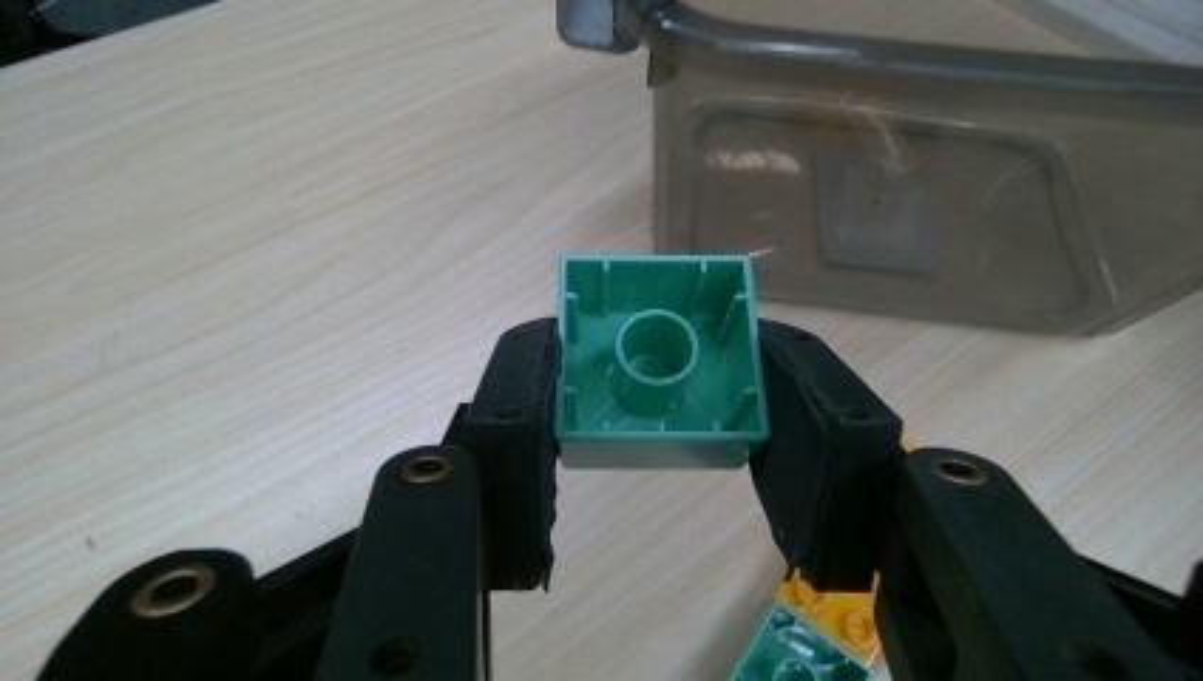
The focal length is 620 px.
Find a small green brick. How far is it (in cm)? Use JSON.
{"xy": [662, 384], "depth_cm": 9.4}
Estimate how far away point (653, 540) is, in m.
0.212
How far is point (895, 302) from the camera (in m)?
0.241
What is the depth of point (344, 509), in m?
0.217
